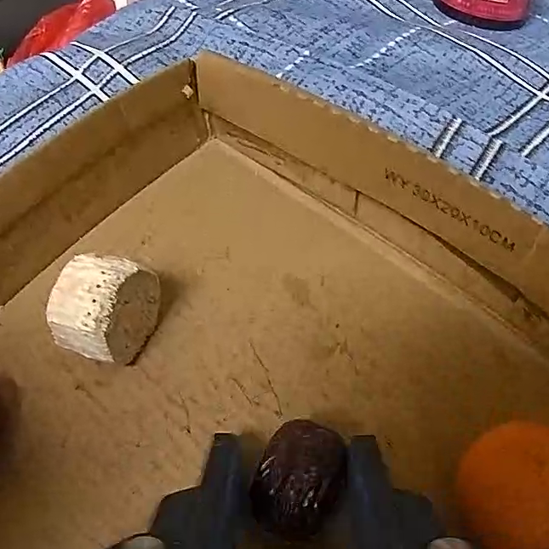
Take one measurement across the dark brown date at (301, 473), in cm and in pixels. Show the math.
Physical span ≈ 2.7 cm
Edge pixels: (274, 534), (323, 427)
Span in pixels = √((323 - 274)² + (534 - 427)²) = 118 px
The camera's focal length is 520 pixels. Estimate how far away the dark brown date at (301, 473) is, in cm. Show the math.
Distance from the camera = focal length · physical span / span in pixels = 520 · 2.7 / 118 = 11.9 cm
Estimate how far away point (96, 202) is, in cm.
17.1
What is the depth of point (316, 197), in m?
0.173
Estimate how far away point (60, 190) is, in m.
0.157
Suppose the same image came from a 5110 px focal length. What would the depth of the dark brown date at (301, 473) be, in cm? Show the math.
Distance from the camera = focal length · physical span / span in pixels = 5110 · 2.7 / 118 = 116.9 cm
